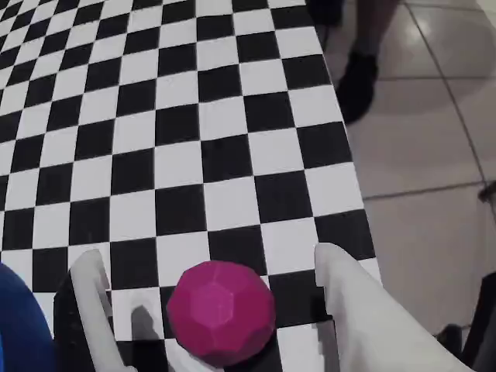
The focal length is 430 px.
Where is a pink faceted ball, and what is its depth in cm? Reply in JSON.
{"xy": [220, 309], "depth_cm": 11.3}
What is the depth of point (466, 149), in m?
0.880
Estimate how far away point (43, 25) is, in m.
0.216
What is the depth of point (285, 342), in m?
0.139
